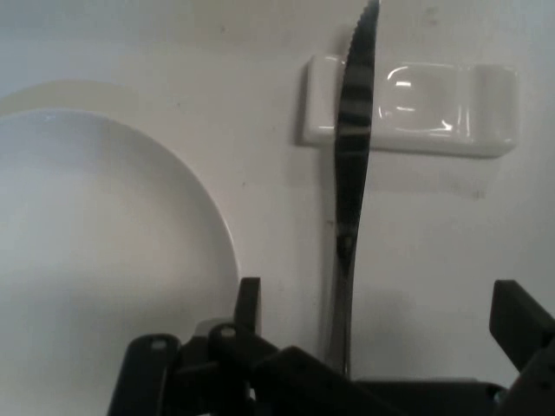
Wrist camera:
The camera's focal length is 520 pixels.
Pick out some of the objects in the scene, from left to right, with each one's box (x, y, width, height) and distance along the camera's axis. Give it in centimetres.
- white round plate: [0, 110, 238, 306]; 27.7 cm
- white ceramic cutlery rest: [304, 55, 215, 103]; 26.0 cm
- silver table knife: [326, 0, 54, 376]; 26.0 cm

